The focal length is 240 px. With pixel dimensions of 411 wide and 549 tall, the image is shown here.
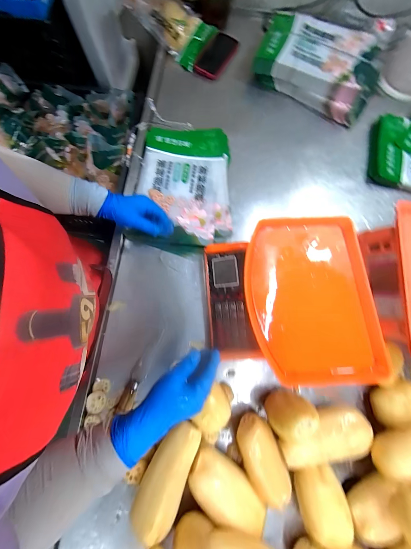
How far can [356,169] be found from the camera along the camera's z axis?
67.5 cm

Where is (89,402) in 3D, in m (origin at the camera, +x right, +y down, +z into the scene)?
(-0.232, 0.239, 0.478)

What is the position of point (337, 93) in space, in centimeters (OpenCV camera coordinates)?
(35.0, -50.0, 63.4)

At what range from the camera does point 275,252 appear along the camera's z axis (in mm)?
478

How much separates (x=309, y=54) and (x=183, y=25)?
0.367 meters

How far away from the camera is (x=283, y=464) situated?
0.494 metres

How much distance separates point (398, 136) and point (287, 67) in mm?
352

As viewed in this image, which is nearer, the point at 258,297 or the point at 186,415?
the point at 186,415

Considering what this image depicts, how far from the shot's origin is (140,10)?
21.12 inches

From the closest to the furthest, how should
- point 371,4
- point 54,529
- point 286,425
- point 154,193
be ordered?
point 54,529
point 286,425
point 154,193
point 371,4

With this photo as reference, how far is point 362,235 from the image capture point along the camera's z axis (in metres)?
0.609

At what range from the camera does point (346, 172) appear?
674 millimetres

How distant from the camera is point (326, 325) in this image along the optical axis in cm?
47.6

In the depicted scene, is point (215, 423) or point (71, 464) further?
point (215, 423)

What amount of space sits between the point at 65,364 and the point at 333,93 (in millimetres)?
859

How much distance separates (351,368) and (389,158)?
0.549m

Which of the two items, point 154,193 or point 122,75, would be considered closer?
point 154,193

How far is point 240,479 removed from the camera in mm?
488

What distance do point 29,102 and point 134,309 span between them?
0.683 metres

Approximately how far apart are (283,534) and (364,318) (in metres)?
0.414

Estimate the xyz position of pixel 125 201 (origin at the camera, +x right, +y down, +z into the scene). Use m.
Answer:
(-0.158, -0.143, 0.422)

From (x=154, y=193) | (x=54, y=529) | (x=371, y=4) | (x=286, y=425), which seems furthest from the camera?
(x=371, y=4)

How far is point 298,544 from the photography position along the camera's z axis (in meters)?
0.514
